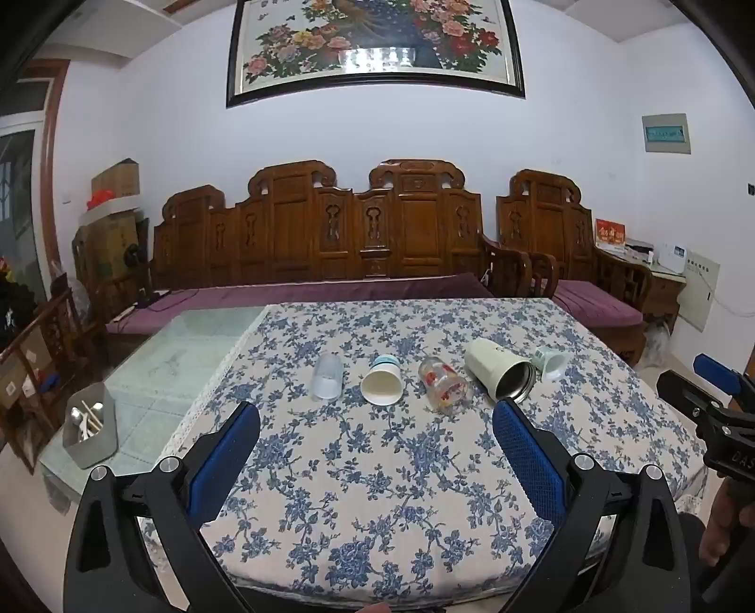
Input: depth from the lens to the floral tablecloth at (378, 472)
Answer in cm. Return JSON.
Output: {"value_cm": 36.0}
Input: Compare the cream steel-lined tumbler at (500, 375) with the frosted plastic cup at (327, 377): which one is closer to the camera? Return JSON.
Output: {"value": "cream steel-lined tumbler"}
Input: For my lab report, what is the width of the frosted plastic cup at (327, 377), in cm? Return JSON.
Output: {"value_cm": 5.4}
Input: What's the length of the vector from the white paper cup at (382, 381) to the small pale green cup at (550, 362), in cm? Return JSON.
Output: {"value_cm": 33.9}
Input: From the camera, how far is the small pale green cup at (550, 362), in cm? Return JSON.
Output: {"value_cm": 50.4}
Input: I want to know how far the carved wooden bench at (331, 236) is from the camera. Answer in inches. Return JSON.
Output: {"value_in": 59.6}
